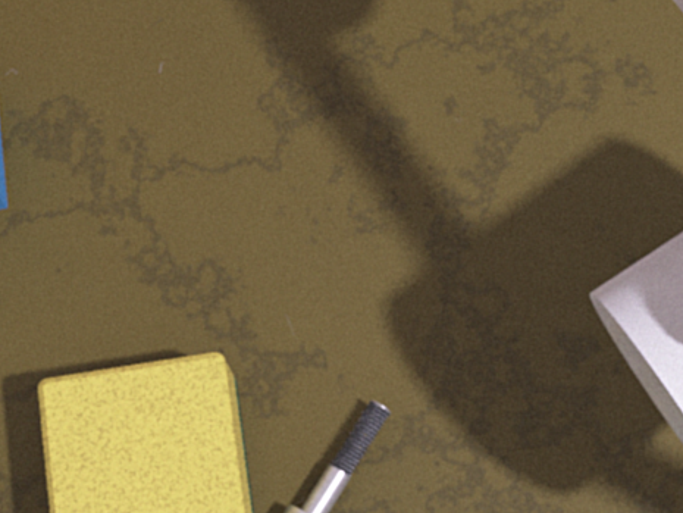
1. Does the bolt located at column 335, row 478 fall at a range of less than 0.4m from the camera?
no
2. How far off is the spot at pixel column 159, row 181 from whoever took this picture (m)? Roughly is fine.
about 0.58m
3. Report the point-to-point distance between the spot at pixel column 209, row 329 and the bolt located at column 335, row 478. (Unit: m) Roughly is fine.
about 0.07m
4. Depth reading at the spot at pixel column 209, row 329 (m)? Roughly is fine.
about 0.56m
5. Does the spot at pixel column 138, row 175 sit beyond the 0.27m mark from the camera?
yes
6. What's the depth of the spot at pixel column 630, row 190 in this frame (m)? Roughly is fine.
about 0.57m
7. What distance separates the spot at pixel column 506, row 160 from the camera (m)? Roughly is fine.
about 0.57m
